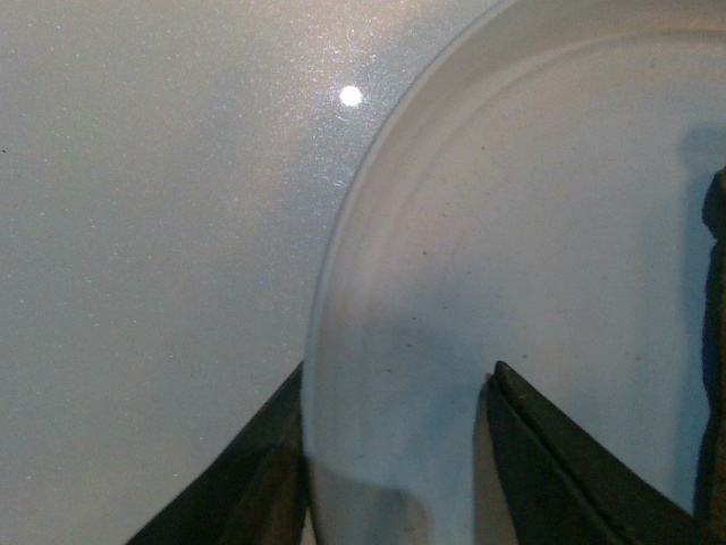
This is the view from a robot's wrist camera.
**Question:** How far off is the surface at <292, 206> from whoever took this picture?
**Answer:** About 11.7 cm.

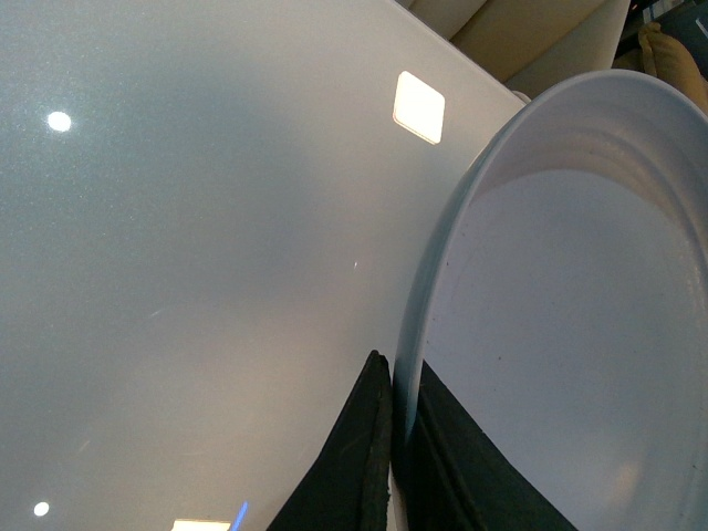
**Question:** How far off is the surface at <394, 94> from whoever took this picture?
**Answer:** About 52.1 cm.

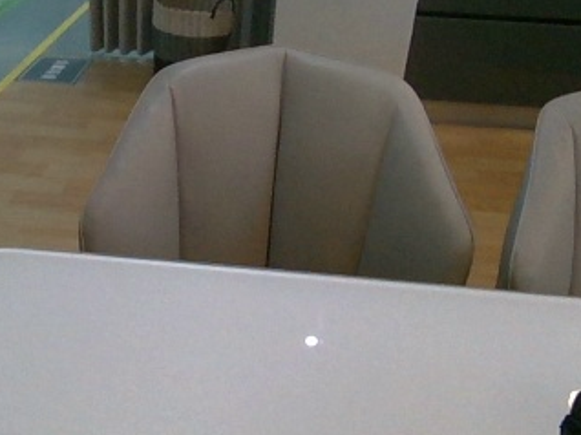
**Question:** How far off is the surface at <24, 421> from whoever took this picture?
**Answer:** About 57.9 cm.

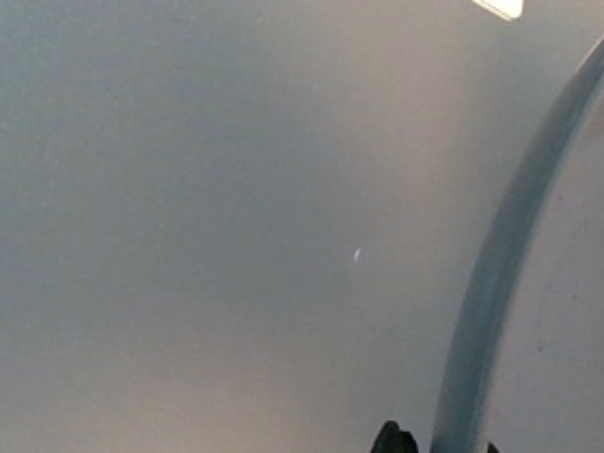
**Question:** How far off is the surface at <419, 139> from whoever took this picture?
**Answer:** About 47.7 cm.

